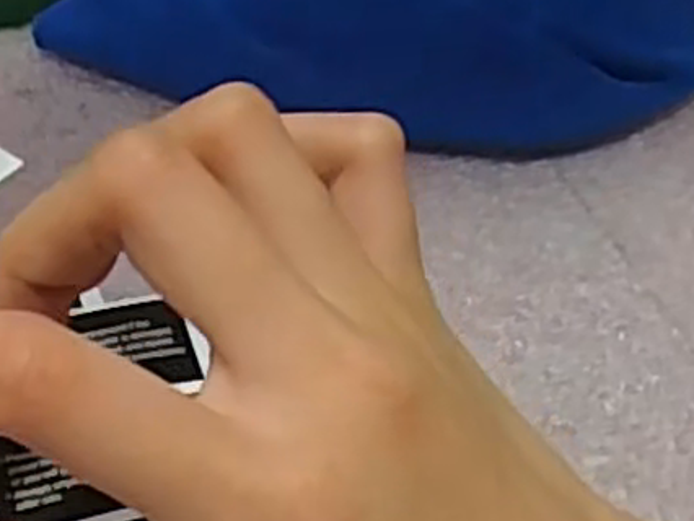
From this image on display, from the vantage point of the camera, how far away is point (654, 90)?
331 mm

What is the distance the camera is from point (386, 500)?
0.159 metres

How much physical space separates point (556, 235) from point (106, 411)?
191 millimetres

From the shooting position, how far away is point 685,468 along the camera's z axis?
0.890 ft

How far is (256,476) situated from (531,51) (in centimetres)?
20.1

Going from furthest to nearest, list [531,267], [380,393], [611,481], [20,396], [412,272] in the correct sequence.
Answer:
[531,267] > [611,481] > [412,272] > [380,393] > [20,396]

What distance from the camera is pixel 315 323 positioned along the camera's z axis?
161 millimetres

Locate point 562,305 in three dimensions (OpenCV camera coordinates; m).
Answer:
(0.055, 0.011, 0.297)

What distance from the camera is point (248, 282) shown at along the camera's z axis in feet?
0.524

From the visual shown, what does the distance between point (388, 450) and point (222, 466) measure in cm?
2.5

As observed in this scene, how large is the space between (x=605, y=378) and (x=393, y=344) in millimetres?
130

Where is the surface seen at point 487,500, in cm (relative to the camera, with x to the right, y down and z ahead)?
(2.1, 3.6, 17.4)

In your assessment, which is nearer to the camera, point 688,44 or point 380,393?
point 380,393

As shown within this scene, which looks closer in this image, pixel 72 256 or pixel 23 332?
pixel 23 332

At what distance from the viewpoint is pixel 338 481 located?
154 mm

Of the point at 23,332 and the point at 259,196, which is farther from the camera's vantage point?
the point at 259,196

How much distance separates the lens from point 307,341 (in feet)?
0.522

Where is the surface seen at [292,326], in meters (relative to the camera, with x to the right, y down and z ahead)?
(-0.007, 0.009, 0.159)

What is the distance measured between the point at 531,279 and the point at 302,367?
153 mm

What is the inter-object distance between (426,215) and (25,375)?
0.600ft

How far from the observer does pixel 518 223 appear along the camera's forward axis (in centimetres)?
31.2

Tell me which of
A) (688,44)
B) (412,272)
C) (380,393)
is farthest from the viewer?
(688,44)

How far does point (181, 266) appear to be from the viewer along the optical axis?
0.523 feet
